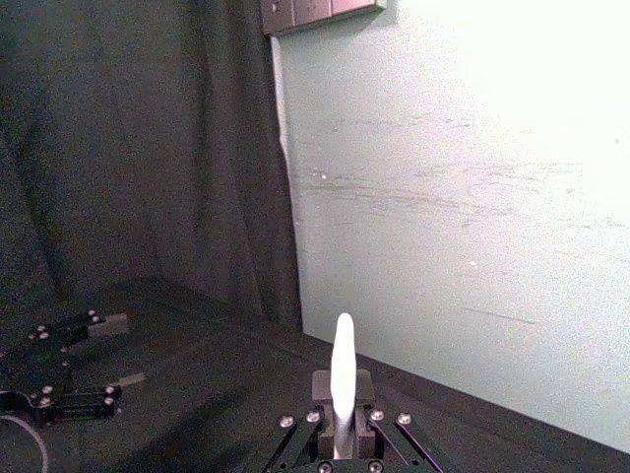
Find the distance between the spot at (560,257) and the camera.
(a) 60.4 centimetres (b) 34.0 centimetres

(a) 60.4 centimetres

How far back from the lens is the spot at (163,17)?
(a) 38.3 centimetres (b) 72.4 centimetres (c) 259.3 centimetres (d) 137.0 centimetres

(b) 72.4 centimetres

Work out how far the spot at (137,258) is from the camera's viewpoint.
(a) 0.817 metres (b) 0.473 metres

(a) 0.817 metres

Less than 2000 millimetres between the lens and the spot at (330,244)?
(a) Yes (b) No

(a) Yes

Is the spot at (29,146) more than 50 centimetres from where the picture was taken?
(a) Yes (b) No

(a) Yes

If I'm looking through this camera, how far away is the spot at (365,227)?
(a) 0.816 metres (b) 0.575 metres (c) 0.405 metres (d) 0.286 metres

(a) 0.816 metres

